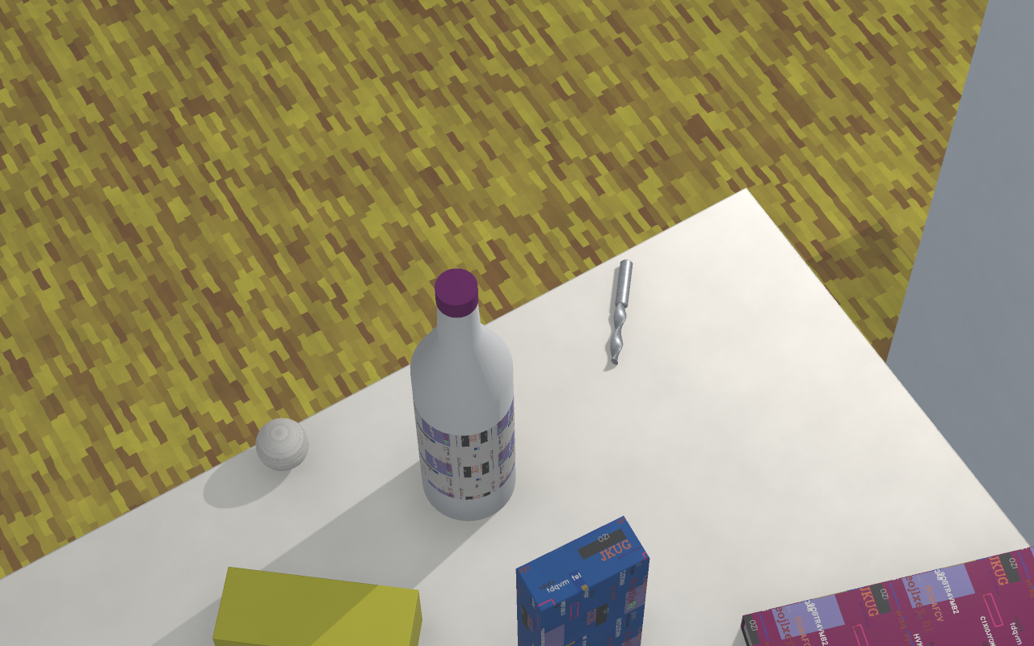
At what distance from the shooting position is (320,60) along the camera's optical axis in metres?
2.917

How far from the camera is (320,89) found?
9.490 ft

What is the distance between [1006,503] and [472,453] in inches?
36.06

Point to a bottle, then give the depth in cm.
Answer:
[464, 406], 156.8 cm

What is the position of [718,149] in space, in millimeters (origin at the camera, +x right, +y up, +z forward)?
(265, 228, 2837)

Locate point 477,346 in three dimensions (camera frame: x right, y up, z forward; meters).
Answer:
(-0.029, -0.016, 1.542)

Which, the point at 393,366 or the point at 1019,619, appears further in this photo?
the point at 393,366

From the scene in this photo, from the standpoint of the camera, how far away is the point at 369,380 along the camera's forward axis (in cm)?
266.8

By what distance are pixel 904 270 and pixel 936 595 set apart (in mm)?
1117

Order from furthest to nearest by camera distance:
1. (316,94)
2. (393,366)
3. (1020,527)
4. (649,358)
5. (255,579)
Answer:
1. (316,94)
2. (393,366)
3. (1020,527)
4. (649,358)
5. (255,579)

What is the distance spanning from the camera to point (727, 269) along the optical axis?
184.9cm

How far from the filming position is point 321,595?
5.368 feet

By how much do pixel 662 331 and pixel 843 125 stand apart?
1.114 meters

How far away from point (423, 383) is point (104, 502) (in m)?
1.116

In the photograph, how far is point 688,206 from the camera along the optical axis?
2.793 metres

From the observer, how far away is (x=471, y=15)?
9.687ft

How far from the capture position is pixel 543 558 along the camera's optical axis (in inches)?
59.87

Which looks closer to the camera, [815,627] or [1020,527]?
[815,627]
